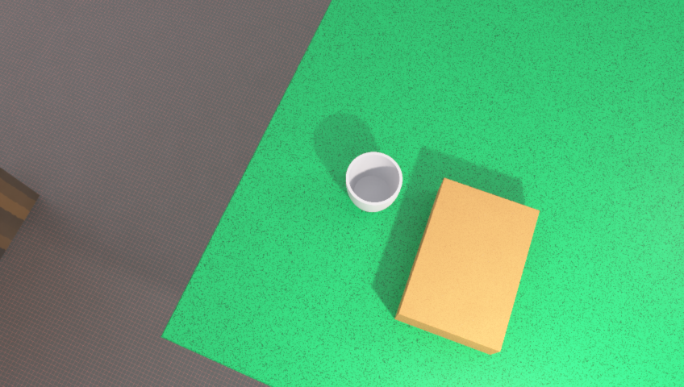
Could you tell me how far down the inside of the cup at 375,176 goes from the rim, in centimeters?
7.0
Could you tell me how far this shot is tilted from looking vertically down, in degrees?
19
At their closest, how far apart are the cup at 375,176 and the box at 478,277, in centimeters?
6.0
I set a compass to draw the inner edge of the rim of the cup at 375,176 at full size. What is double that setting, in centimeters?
8.1
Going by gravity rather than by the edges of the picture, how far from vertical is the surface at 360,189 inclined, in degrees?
90
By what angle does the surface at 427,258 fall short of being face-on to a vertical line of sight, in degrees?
0
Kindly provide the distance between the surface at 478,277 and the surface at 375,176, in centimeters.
24.6
